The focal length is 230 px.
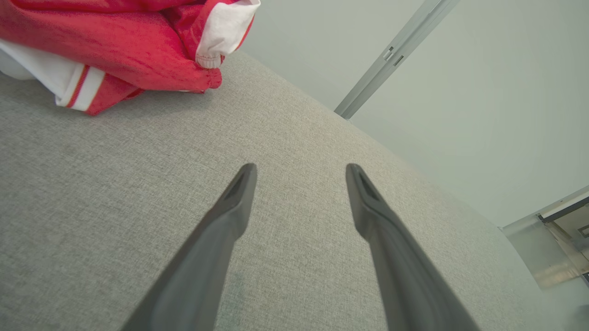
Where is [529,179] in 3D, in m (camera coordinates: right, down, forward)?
(0.943, 0.084, 0.849)

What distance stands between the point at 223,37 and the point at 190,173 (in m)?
0.117

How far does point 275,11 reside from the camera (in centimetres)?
61.5

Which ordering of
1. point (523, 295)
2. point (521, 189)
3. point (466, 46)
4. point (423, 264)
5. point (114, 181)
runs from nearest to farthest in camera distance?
point (423, 264) < point (114, 181) < point (523, 295) < point (466, 46) < point (521, 189)

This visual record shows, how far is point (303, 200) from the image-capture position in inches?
9.08

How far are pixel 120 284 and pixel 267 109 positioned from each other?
0.236m

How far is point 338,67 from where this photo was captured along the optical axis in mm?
690

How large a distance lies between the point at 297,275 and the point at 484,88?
822mm

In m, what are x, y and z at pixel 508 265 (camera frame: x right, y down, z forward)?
(0.438, 0.220, 0.432)

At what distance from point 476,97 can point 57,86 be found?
0.928 m

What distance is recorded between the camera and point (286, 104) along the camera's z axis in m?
0.343

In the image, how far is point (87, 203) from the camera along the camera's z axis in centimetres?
13.8

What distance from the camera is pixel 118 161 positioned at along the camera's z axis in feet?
0.530

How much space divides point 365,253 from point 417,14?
0.641 metres

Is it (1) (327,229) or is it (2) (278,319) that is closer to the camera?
(2) (278,319)

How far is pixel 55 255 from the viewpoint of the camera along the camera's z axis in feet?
0.383

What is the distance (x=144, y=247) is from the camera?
0.140m

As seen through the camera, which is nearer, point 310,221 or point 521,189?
point 310,221

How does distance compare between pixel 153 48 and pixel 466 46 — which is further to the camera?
pixel 466 46

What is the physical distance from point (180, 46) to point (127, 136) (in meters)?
0.088

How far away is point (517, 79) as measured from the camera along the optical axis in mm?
637

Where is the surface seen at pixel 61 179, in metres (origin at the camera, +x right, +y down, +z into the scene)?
(-0.149, 0.014, 0.137)

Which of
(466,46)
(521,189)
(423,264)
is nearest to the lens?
(423,264)
